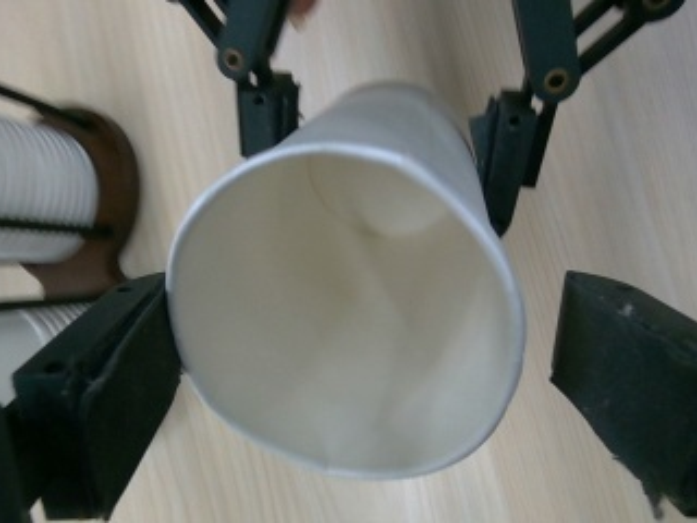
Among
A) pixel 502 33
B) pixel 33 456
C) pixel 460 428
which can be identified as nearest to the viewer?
pixel 33 456

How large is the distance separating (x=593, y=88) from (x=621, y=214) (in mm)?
51

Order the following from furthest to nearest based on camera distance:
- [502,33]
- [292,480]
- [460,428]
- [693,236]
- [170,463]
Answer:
[170,463] → [292,480] → [502,33] → [693,236] → [460,428]

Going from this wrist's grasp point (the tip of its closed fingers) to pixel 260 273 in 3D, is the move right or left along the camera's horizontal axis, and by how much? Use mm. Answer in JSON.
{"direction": "left", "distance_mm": 28}

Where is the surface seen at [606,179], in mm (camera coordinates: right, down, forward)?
(100, -32, 186)

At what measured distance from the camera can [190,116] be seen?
252 millimetres

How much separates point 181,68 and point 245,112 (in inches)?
6.33

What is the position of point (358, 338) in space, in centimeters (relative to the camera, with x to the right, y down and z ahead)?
(0.3, 2.1, 13.0)

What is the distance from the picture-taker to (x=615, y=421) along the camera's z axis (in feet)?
0.26

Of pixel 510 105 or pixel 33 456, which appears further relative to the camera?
pixel 510 105

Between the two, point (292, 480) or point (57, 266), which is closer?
point (292, 480)

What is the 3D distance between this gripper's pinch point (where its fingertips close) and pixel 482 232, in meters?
0.05

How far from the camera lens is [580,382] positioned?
89mm

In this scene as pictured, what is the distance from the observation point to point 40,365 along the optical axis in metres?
0.06

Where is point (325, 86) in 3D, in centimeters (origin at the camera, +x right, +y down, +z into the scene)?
(-1.1, -8.4, 22.5)

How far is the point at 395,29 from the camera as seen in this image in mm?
215

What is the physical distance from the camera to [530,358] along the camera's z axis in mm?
194

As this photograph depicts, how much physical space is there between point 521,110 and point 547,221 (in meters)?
0.09

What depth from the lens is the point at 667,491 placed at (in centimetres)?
6.8

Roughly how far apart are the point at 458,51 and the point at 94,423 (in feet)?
0.66

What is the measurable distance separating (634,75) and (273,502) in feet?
0.81

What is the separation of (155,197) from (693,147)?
248 millimetres

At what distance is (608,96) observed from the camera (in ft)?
0.61

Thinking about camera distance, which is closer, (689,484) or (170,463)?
(689,484)

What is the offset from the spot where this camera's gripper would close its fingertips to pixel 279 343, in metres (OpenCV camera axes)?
(-0.023, 0.013, 0.007)

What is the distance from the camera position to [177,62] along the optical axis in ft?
0.84

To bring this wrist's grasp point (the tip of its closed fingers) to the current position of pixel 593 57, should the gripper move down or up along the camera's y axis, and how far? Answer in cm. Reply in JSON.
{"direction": "up", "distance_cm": 5.2}
